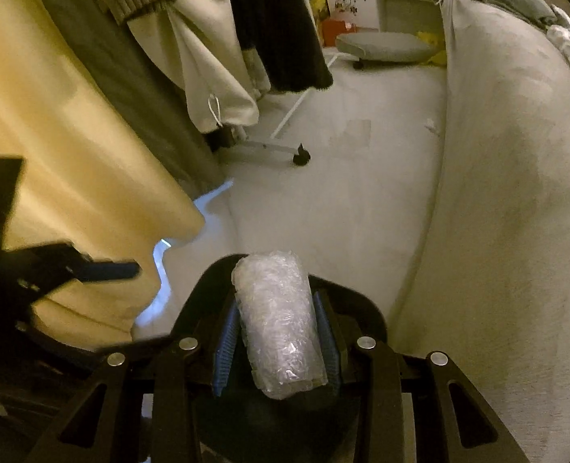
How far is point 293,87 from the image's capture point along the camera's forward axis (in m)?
0.41

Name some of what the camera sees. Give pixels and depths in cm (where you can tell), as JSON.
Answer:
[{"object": "pale floor strip", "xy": [342, 169], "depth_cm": 65.5}, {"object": "wheeled rack", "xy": [301, 157], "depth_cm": 67.4}, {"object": "yellow curtain", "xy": [54, 160]}]

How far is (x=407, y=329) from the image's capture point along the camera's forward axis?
0.895 feet

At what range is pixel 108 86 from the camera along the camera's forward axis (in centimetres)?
32.1

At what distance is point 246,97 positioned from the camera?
14.78 inches

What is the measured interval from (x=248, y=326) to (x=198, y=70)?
39.1cm

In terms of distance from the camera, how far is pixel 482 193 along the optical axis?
0.19 metres

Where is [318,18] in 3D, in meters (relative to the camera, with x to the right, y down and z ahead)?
(0.187, -1.126, 0.950)

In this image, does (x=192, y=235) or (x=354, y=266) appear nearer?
(x=354, y=266)

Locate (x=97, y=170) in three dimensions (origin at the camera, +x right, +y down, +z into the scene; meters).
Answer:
(-0.341, -0.112, 0.350)

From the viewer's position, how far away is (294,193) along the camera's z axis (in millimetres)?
655

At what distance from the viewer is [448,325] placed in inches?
6.33

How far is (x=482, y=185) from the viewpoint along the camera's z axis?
0.20m

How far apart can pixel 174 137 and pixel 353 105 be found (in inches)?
24.35

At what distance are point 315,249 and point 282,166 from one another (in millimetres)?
284

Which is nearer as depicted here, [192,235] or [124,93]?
[124,93]

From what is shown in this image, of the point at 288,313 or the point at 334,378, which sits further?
the point at 288,313

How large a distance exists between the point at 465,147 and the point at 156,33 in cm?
51.8
